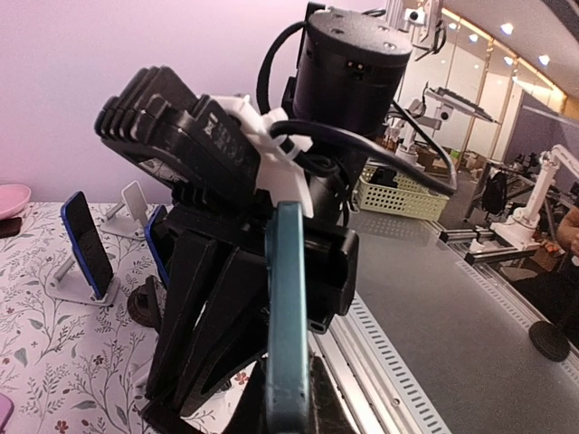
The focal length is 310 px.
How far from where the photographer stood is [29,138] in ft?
1.836

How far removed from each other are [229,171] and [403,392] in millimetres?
398

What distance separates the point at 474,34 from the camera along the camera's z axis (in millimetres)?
3595

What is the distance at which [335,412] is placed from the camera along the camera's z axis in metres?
0.062

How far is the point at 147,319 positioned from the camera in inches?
15.06

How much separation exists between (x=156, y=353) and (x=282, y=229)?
84mm

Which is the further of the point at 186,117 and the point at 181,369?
the point at 181,369

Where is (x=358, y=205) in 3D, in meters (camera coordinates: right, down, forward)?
(0.207, -0.022, 0.872)

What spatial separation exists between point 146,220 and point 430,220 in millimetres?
793

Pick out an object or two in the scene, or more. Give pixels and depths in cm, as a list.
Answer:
- teal phone (288, 307): 6.4 cm

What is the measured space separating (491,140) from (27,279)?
5.392 metres

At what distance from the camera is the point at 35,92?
0.517 meters

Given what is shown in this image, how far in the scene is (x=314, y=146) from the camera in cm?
17.7

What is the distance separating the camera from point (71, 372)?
0.911ft

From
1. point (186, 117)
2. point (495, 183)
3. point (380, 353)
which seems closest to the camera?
point (186, 117)

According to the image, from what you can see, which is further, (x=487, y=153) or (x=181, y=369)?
(x=487, y=153)

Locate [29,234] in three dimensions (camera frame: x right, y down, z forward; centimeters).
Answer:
(-52.8, 4.4, 47.9)

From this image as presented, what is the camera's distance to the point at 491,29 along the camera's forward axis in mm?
3430
